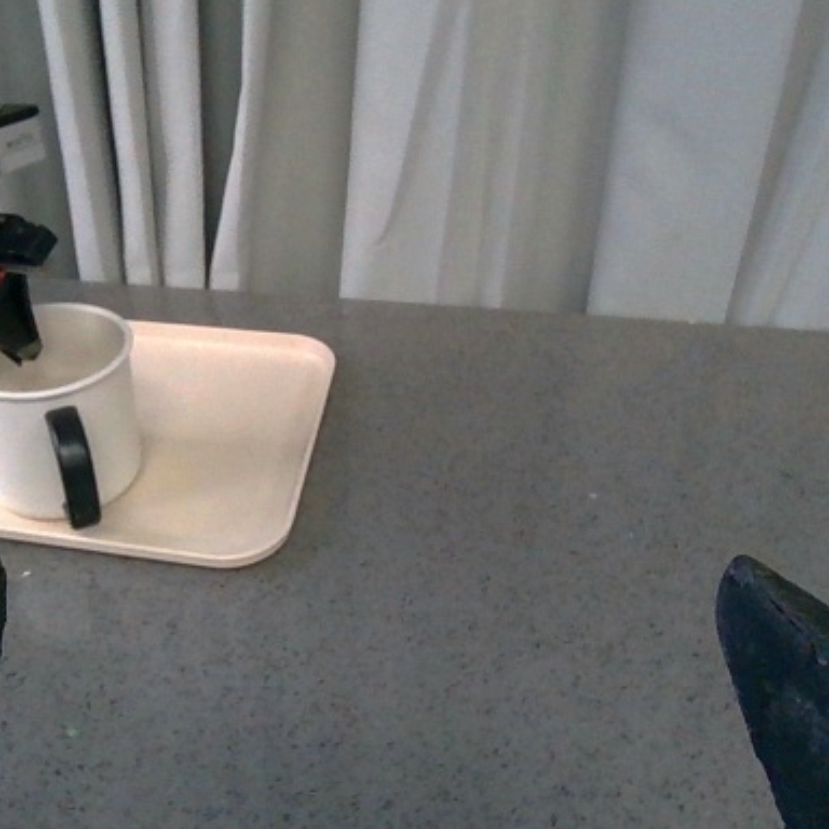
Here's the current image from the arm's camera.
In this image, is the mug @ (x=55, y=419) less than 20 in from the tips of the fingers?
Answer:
Yes.
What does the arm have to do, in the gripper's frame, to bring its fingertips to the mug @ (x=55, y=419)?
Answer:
4.8 in left, 5.9 in down and 10.7 in forward.
